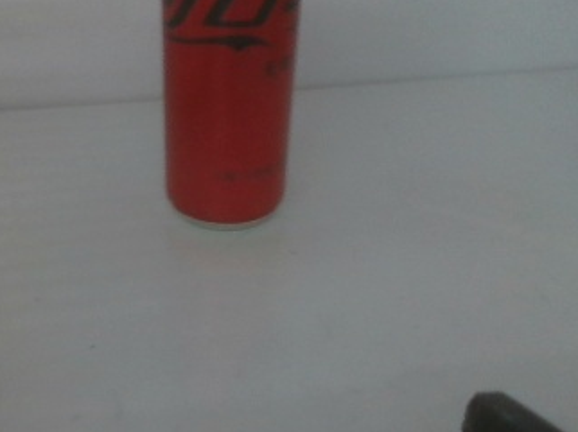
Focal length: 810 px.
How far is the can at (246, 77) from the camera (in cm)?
32.7
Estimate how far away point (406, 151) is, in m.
0.436
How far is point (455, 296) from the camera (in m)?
0.329
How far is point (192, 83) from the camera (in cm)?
32.2
